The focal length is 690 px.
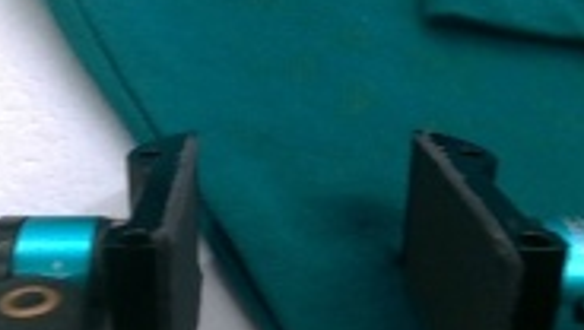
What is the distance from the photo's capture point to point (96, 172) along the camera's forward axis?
0.383ft

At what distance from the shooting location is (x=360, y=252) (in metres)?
0.112

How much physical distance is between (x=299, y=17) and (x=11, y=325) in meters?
0.087

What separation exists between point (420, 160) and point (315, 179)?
1.04 inches

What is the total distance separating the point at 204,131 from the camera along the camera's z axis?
11.9 centimetres

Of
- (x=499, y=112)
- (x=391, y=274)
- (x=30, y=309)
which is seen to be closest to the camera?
(x=30, y=309)

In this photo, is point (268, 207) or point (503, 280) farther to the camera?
point (268, 207)

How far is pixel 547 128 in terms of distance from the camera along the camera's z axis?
0.413ft

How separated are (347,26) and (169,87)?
0.036 m

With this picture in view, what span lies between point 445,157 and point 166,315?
4.2cm

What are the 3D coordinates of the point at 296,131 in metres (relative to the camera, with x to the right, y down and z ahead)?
(0.001, -0.006, 0.121)

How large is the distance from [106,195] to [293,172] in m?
0.032

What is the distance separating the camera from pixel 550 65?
0.133 metres

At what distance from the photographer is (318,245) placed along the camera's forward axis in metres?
0.112

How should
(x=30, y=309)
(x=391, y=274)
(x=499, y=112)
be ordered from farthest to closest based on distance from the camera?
(x=499, y=112) → (x=391, y=274) → (x=30, y=309)

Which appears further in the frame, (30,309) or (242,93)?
(242,93)

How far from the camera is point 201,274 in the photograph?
0.107m

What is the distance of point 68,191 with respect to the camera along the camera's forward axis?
0.375 feet

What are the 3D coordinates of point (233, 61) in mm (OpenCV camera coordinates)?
(-11, -19, 127)

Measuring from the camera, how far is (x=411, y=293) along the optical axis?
101mm

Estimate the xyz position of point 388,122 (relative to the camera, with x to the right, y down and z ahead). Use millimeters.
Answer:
(17, -8, 124)

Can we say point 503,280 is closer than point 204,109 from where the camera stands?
Yes

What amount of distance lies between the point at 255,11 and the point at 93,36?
31mm
